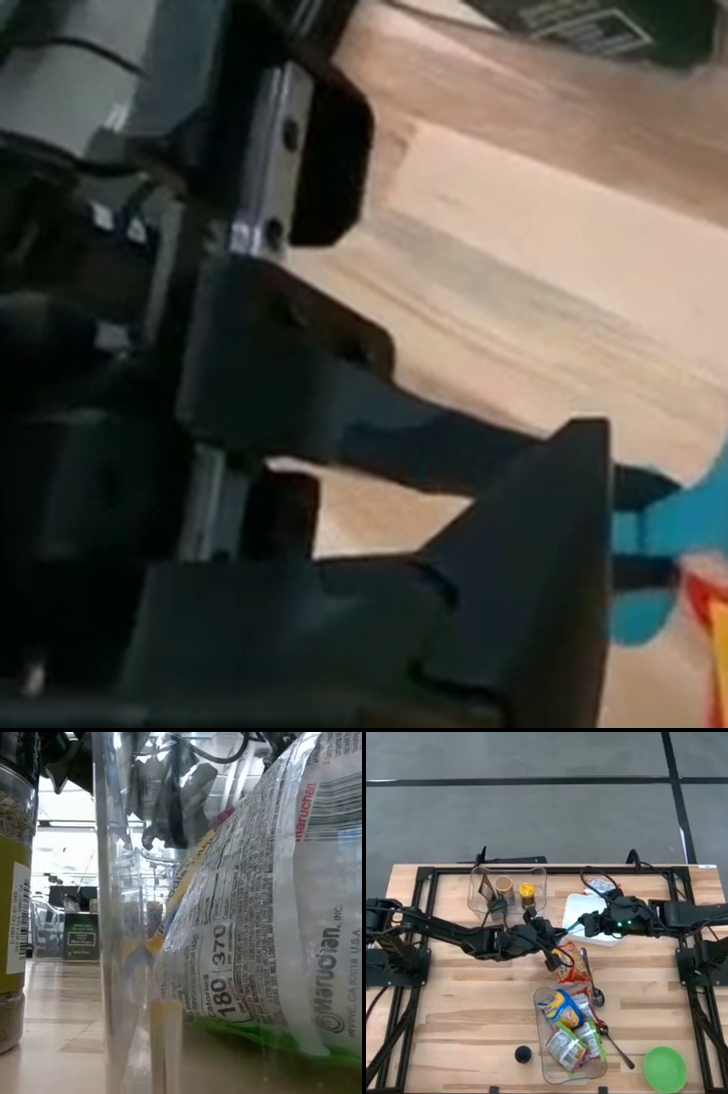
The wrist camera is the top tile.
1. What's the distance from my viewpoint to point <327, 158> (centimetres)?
23.7cm from the camera.
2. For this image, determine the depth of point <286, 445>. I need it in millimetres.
Approximately 184mm.
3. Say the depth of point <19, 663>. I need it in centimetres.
I'd estimate 18.8cm.
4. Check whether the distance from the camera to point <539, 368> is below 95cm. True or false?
true
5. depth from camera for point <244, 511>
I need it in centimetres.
Around 20.6cm.
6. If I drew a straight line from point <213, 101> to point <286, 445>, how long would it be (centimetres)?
My estimate is 6.1cm.
